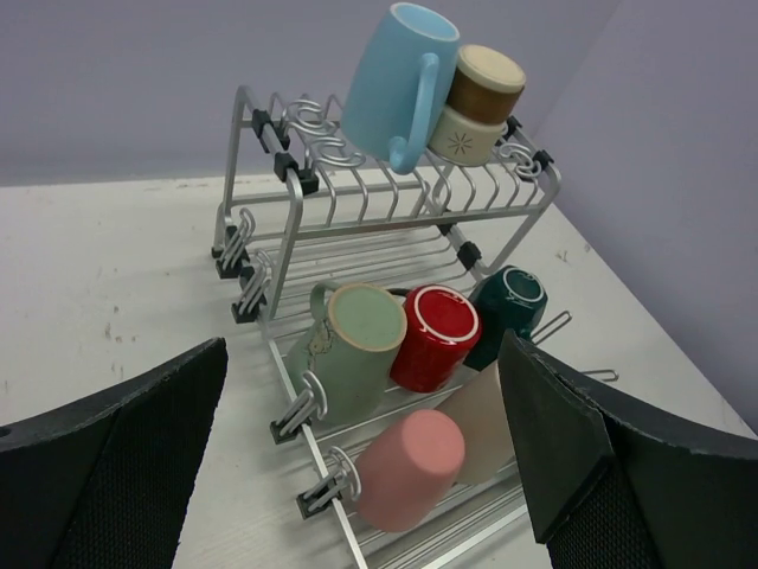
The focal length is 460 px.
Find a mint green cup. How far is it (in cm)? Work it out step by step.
Location: (353, 338)
Opposite edges: (303, 336), (389, 368)
Apparent size = sqrt((389 - 303)**2 + (368 - 336)**2) = 92 px
True size ~ 8.3 cm
Depth = focal length * true size / apparent size = 460 * 8.3 / 92 = 41.5 cm
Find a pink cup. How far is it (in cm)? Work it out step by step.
Location: (409, 467)
Opposite edges: (376, 438), (438, 500)
Apparent size = sqrt((438 - 376)**2 + (500 - 438)**2) = 88 px
True size ~ 6.7 cm
Depth = focal length * true size / apparent size = 460 * 6.7 / 88 = 35.0 cm
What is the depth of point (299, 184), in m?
0.341
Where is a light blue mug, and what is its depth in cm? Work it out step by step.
Location: (406, 68)
Opposite edges: (357, 67), (443, 104)
Apparent size = sqrt((443 - 357)**2 + (104 - 67)**2) = 94 px
True size ~ 7.5 cm
Depth = focal length * true size / apparent size = 460 * 7.5 / 94 = 36.7 cm
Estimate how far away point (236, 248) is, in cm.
47.1
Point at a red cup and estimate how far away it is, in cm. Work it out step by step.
Location: (443, 320)
Opposite edges: (427, 391), (449, 288)
Apparent size = sqrt((449 - 427)**2 + (391 - 288)**2) = 105 px
True size ~ 11.2 cm
Depth = focal length * true size / apparent size = 460 * 11.2 / 105 = 49.1 cm
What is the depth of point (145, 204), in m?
0.596
